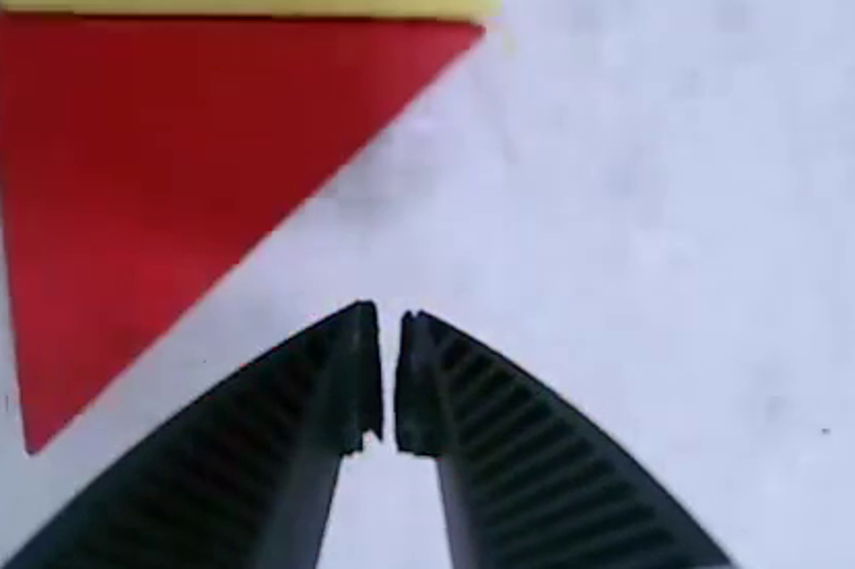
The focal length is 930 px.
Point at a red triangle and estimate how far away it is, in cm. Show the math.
Location: (159, 141)
Edges: (44, 15), (257, 243)
Apparent size = √((257 − 44)² + (243 − 15)²) = 312 px
Physical size ≈ 4.4 cm
Distance = focal length × physical size ÷ apparent size = 930 × 4.4 ÷ 312 = 13.1 cm
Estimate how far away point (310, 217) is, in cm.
14.4
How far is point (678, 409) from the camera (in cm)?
15.5
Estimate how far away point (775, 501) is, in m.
0.16
